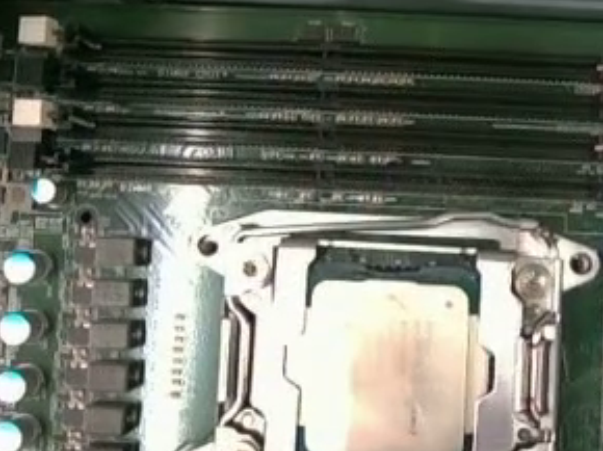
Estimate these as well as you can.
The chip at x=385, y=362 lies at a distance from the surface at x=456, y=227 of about 0.038 meters.
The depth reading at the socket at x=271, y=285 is 0.208 meters.
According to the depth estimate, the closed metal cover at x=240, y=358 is 0.207 meters from the camera.
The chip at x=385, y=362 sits 0.199 meters from the camera.
